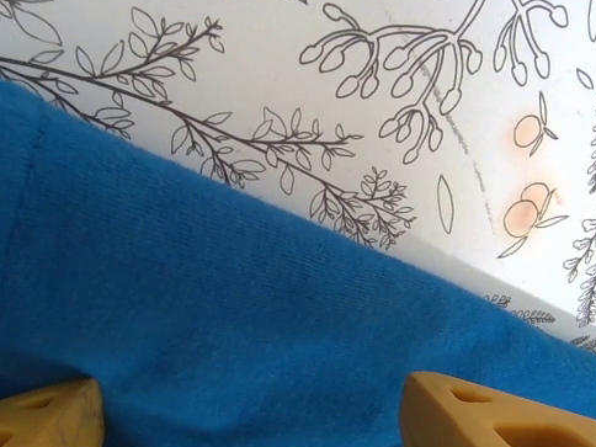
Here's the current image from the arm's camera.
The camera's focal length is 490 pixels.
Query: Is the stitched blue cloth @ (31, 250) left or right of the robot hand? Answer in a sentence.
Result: To reach the stitched blue cloth @ (31, 250), the hand has to go left.
